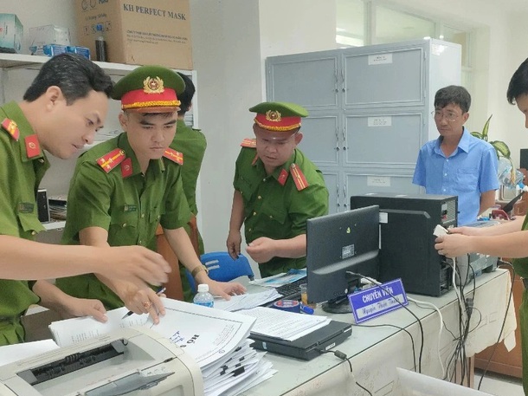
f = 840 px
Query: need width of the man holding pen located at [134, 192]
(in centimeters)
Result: 39.3 centimeters
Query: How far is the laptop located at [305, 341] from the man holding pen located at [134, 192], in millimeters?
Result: 866 millimeters
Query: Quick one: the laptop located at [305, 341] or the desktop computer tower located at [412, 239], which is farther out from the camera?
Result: The desktop computer tower
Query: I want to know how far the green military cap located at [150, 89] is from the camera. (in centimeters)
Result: 279.6 centimeters
